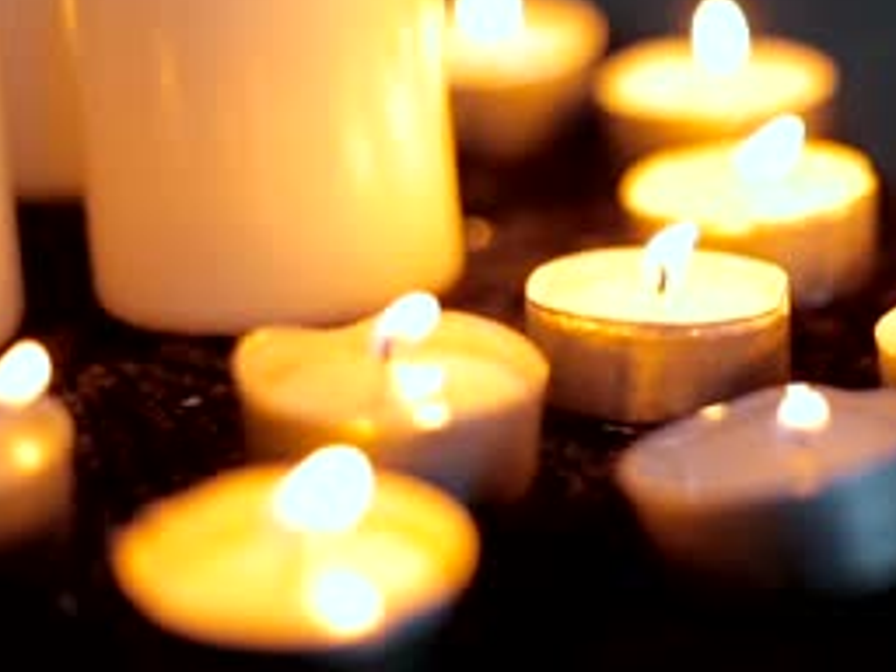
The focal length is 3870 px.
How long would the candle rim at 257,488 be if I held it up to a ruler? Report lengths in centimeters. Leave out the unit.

4.1

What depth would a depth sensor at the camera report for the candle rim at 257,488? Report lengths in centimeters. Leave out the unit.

43.5

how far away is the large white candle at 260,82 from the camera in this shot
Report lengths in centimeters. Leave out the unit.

50.5

